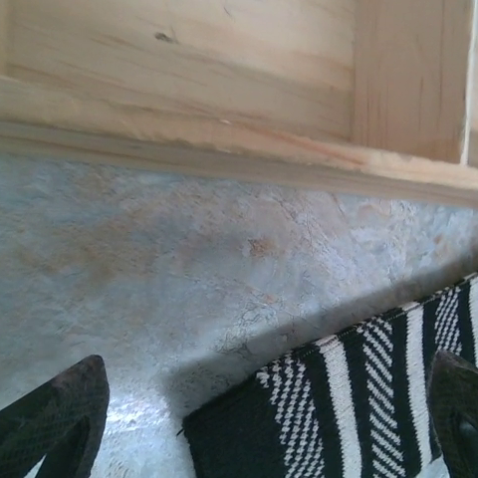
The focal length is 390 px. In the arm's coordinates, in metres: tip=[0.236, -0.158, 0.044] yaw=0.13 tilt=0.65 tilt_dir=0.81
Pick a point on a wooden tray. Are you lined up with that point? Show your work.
Wooden tray: pixel (448, 102)
Spot straight below the gripper: (210, 332)
Error right in the picture ≈ 0.055 m
Error up in the picture ≈ 0.071 m
Picture right, in the arm's axes = (cos(yaw), sin(yaw)) = (cos(0.13), sin(0.13)) = (0.992, 0.130)
Picture up, in the arm's axes = (-sin(yaw), cos(yaw)) = (-0.130, 0.992)
Move = error right × picture right + error up × picture up = 0.055 × (0.992, 0.130) + 0.071 × (-0.130, 0.992) = (0.045, 0.078) m
Goal = tip + move = (0.236, -0.158) + (0.045, 0.078) = (0.281, -0.080) m
Distance to move = √(0.045² + 0.078²) = 0.090 m
Lined up (within 0.02 m)? 0.090 ≥ 0.02, so no
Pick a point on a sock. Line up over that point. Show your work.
Sock: pixel (336, 408)
Spot straight below the gripper: (210, 332)
Error right in the picture ≈ 0.043 m
Error up in the picture ≈ -0.032 m
Picture right, in the arm's axes = (cos(yaw), sin(yaw)) = (cos(0.13), sin(0.13)) = (0.992, 0.130)
Picture up, in the arm's axes = (-sin(yaw), cos(yaw)) = (-0.130, 0.992)
Move = error right × picture right + error up × picture up = 0.043 × (0.992, 0.130) + (-0.032) × (-0.130, 0.992) = (0.047, -0.026) m
Goal = tip + move = (0.236, -0.158) + (0.047, -0.026) = (0.283, -0.184) m
Distance to move = √(0.047² + (-0.026)²) = 0.054 m
Lined up before the move (within 0.02 m)? 0.054 ≥ 0.02, so no
